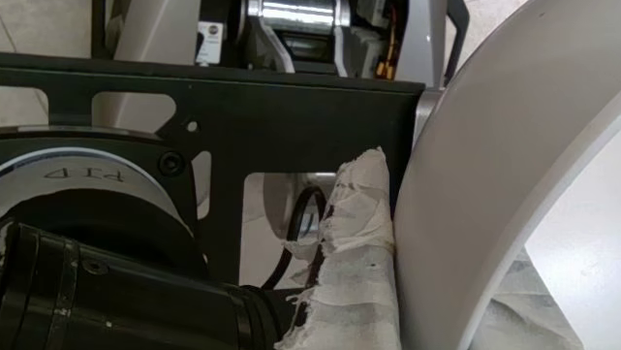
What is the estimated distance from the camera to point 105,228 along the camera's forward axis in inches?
7.78

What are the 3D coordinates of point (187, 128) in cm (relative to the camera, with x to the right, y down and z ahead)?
(-5.4, -2.1, 29.0)

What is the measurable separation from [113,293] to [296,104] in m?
0.175

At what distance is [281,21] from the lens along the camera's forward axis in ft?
3.172

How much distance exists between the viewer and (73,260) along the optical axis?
14.4 cm

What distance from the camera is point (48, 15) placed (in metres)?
1.072

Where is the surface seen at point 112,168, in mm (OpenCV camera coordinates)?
(-73, -2, 241)

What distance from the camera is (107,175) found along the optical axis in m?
0.227

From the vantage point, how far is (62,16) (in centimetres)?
107.8

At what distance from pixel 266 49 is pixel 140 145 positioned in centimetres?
69.2

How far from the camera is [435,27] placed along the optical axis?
3.317 ft

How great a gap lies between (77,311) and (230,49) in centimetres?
89.9

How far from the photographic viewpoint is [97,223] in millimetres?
196

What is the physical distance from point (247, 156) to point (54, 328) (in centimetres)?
17.8

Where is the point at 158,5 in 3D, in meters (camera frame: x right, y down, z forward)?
(-0.198, -0.222, 0.861)

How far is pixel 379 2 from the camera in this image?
3.399 ft
